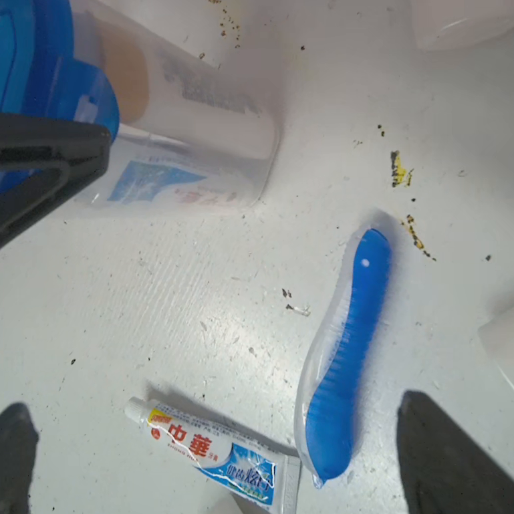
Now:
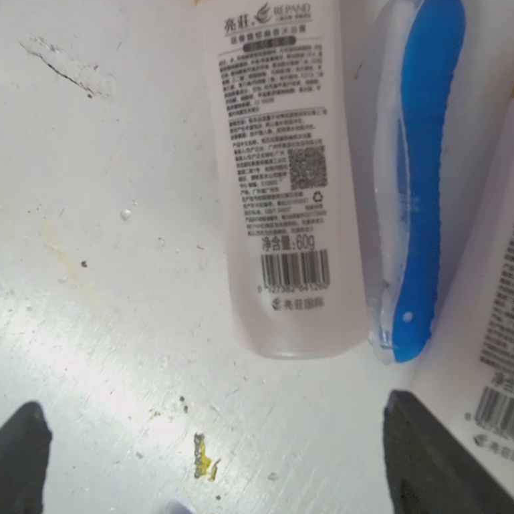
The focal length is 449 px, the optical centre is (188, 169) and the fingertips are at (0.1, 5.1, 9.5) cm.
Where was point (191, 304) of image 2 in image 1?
[384, 52]
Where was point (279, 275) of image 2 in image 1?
out of view
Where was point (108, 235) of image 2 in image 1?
[319, 22]
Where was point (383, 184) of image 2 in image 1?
out of view
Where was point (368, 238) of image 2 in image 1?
out of view
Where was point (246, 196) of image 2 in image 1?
out of view
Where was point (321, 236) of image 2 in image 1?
out of view
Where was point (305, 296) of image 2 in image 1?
out of view
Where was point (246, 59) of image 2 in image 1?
out of view
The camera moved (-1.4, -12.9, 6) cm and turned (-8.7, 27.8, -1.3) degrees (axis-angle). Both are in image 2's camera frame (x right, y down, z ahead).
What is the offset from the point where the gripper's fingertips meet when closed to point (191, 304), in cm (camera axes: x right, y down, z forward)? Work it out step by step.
In image 1: (384, 52)
Lens distortion: small
Corrected for the turn = (384, 52) rotated by (8.7, -27.8, 1.3) degrees = (161, -10)
Disparity in y = -10 − 304 = -314 px
Pixels from centre = -10 − 169 = -179 px
Depth = (focal length × move down − pixels from centre × move ahead) / disparity = (449 × (-12.9) − (-179) × 6) / (-314) = (-5792.1 − (-1074)) / (-314) = -4718.1 / (-314) = 15.0 cm
Right of the camera ≈ 0.1 cm
Down from the camera ≈ 4.2 cm
Offset = (right, down, depth) − fingertips = (0.1, 4.2, 15.0) − (0.1, 5.1, 9.5) = (0.0, -0.9, 5.5) cm
Between the fingers? no
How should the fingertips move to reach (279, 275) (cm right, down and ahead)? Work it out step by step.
In image 1: out of view, so can't triangulate
Depth ≈ 13.0 cm
Right of the camera ≈ 2.6 cm
Down from the camera ≈ 2.9 cm
Offset = (right, down, depth) − fingertips = (2.6, 2.9, 13.0) − (0.1, 5.1, 9.5) = (2.5, -2.2, 3.5) cm
Between the fingers? no
